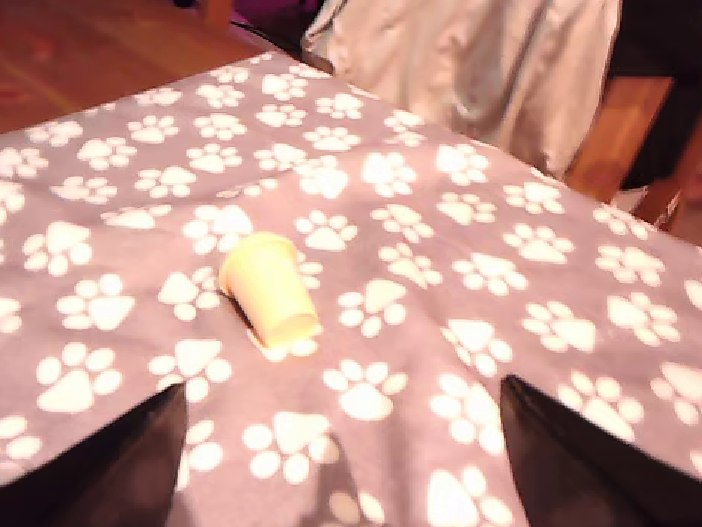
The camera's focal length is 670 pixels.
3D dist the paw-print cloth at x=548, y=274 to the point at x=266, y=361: 5.9 inches
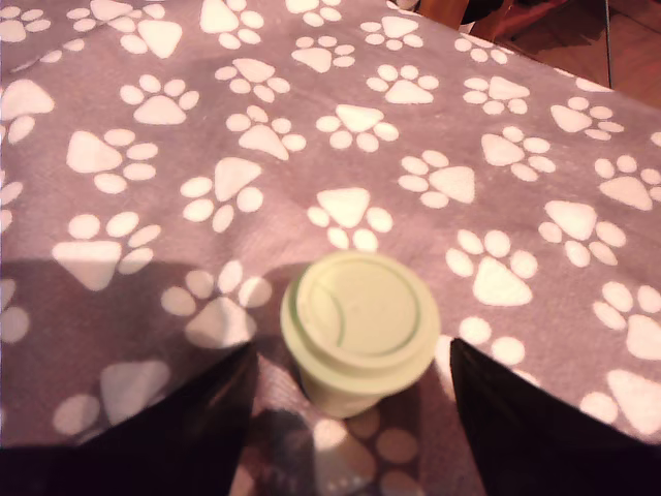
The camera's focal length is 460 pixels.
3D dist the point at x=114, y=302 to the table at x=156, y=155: 2.6 inches
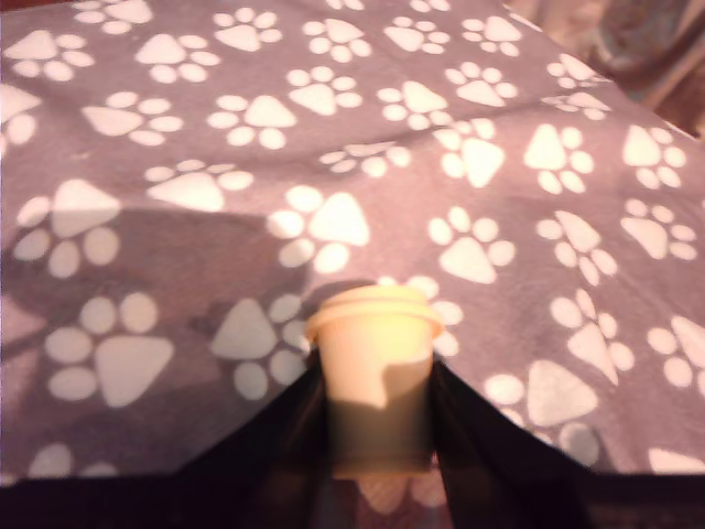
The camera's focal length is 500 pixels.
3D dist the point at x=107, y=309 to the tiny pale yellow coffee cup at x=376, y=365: 3.1 inches
